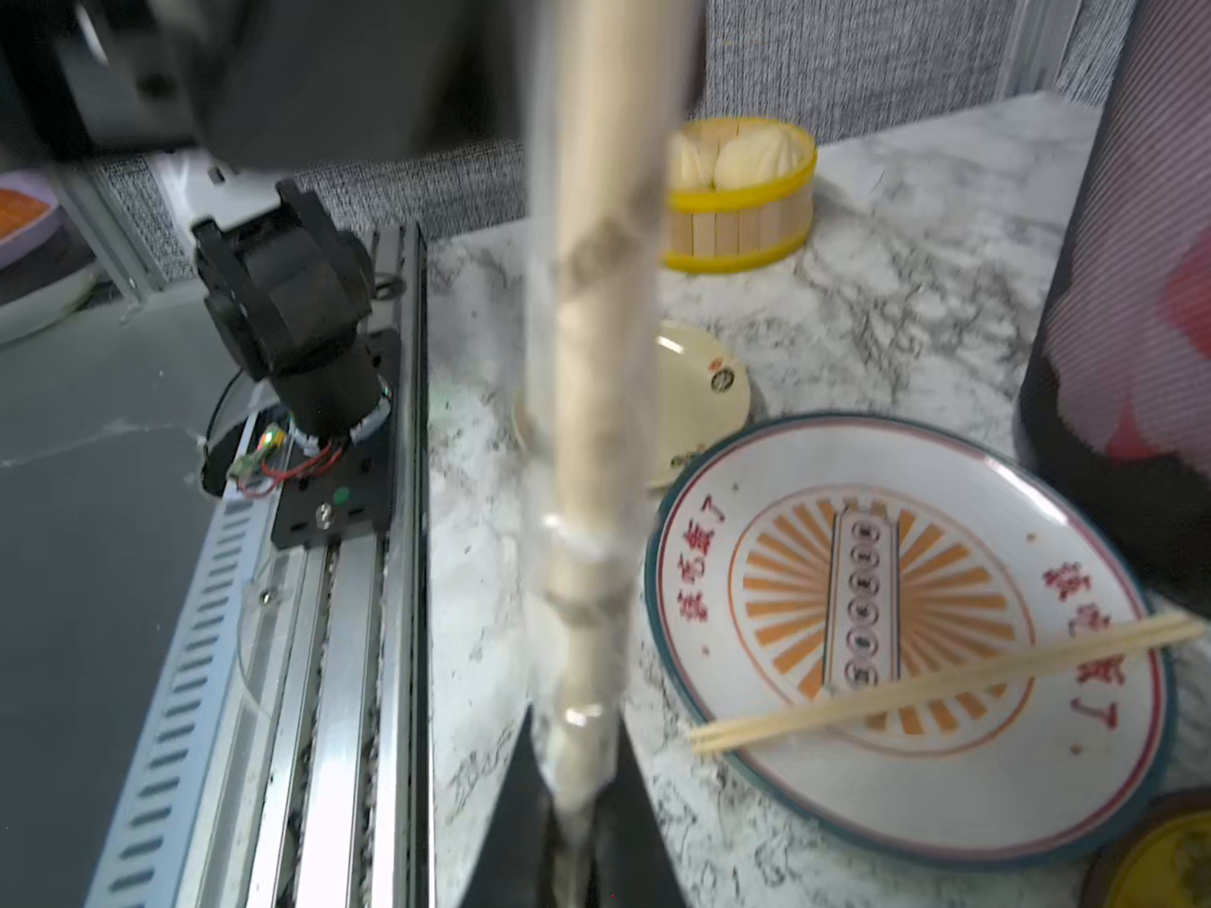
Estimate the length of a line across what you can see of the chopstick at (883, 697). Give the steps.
Actual size ≈ 19.7 cm
Edges: (692, 744), (1199, 621)
Size in pixels = √((1199 - 692)² + (744 - 621)²) = 522 px
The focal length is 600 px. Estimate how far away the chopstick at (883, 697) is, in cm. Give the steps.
Distance from the camera = focal length × actual size / size in pixels = 600 × 19.7 / 522 = 22.6 cm
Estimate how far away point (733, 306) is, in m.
0.479
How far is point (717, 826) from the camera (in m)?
0.228
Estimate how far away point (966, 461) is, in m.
0.308
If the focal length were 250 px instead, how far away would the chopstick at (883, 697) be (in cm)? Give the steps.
Distance from the camera = focal length × actual size / size in pixels = 250 × 19.7 / 522 = 9.4 cm
